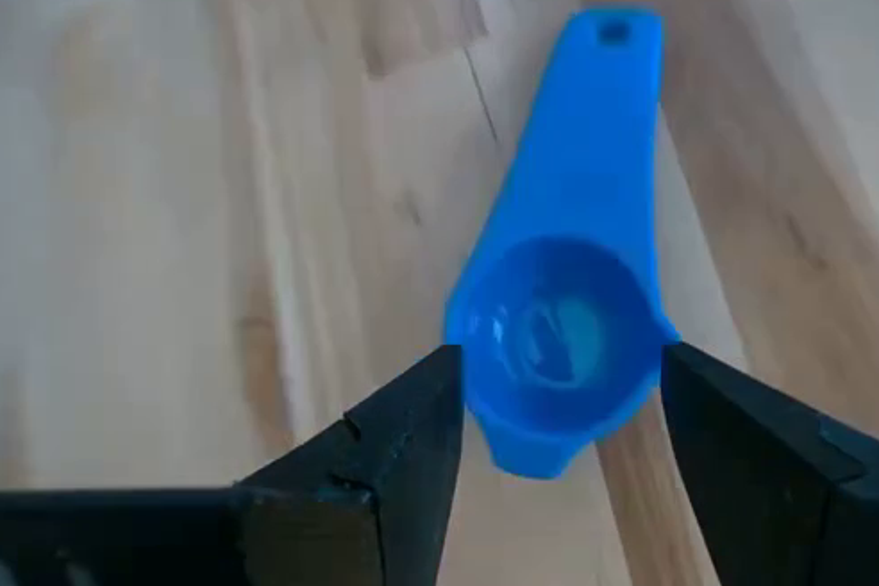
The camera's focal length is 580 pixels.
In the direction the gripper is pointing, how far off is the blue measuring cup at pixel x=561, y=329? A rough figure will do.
Depth-wise, along the approach, the blue measuring cup lies in front of the fingers by 3cm.
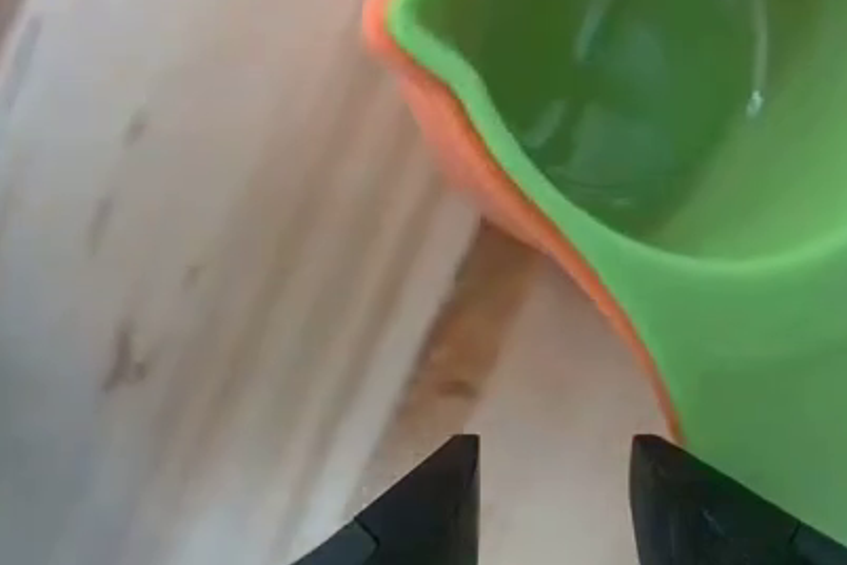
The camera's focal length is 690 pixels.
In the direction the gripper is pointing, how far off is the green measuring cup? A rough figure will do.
Depth-wise, along the approach, the green measuring cup lies in front of the fingers by 6cm.
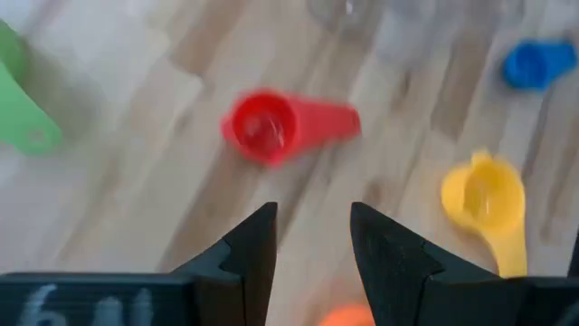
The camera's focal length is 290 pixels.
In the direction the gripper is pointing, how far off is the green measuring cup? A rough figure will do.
Depth-wise, along the approach, the green measuring cup lies in front of the fingers by 10cm.
